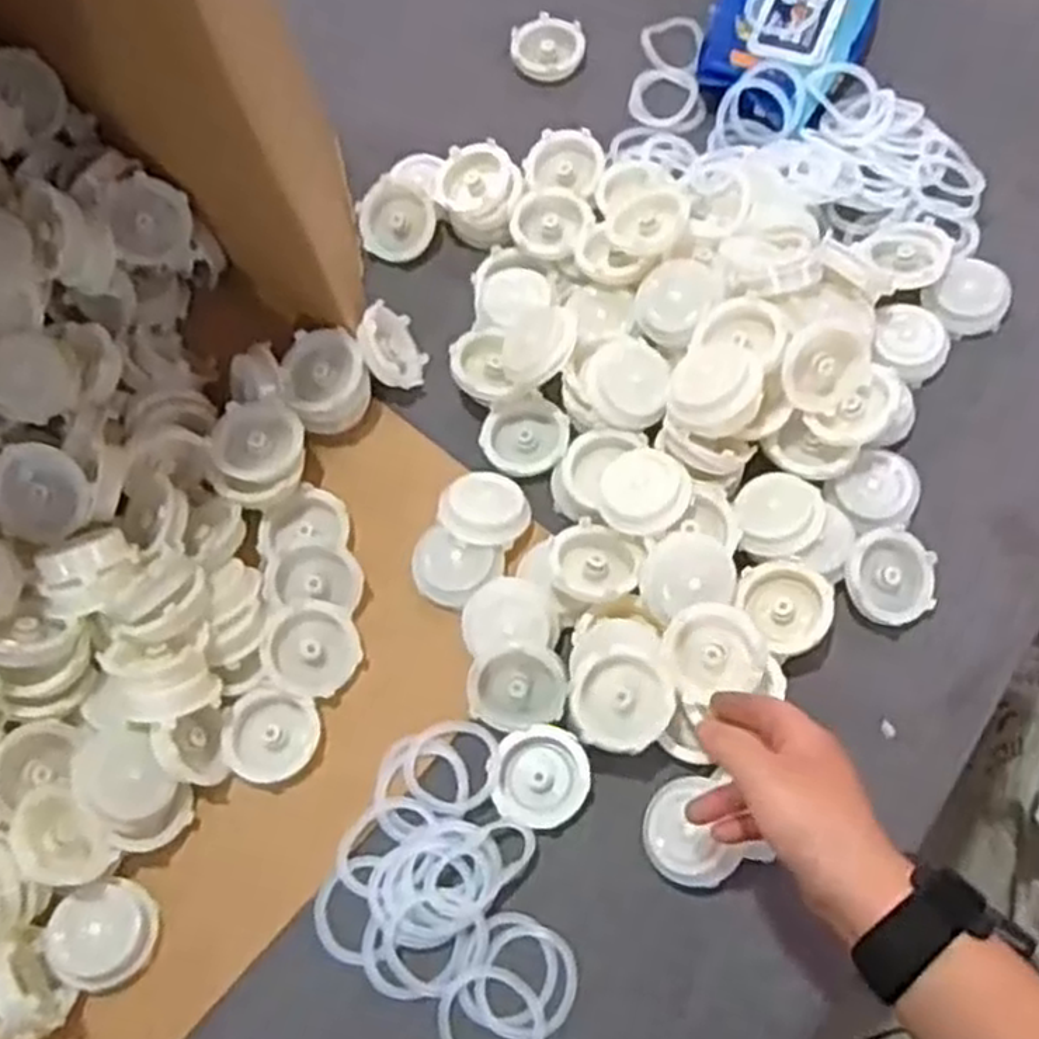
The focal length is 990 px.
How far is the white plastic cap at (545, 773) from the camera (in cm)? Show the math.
Opposite edges: (539, 725), (539, 834)
Physical span ≈ 6.4 cm
Span in pixels = 834 − 725 = 109 px
Depth = focal length × physical span ÷ span in pixels = 990 × 6.4 ÷ 109 = 58.1 cm
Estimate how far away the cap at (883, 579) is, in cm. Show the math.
Opposite edges: (889, 528), (889, 630)
Physical span ≈ 6.3 cm
Span in pixels = 630 − 528 = 102 px
Depth = focal length × physical span ÷ span in pixels = 990 × 6.3 ÷ 102 = 61.1 cm
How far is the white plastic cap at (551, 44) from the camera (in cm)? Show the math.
Opposite edges: (508, 49), (586, 49)
Physical span ≈ 6.2 cm
Span in pixels = 586 − 508 = 78 px
Depth = focal length × physical span ÷ span in pixels = 990 × 6.2 ÷ 78 = 78.7 cm
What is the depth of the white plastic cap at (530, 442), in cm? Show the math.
Opposite edges: (478, 437), (571, 436)
Physical span ≈ 6.2 cm
Span in pixels = √((571 − 478)² + (437 − 436)²) = 93 px
Depth = focal length × physical span ÷ span in pixels = 990 × 6.2 ÷ 93 = 66.0 cm
